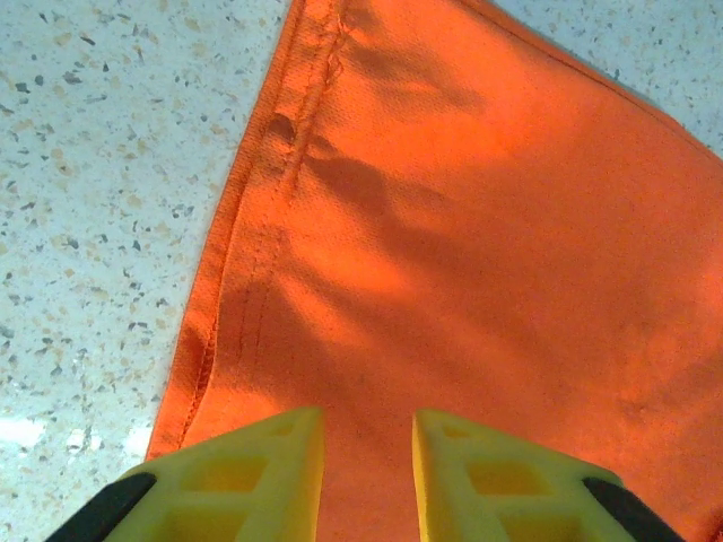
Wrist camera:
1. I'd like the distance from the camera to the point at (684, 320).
approximately 0.249 meters
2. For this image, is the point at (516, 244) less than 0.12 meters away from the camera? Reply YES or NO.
NO
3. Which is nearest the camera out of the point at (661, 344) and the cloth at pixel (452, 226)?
the cloth at pixel (452, 226)
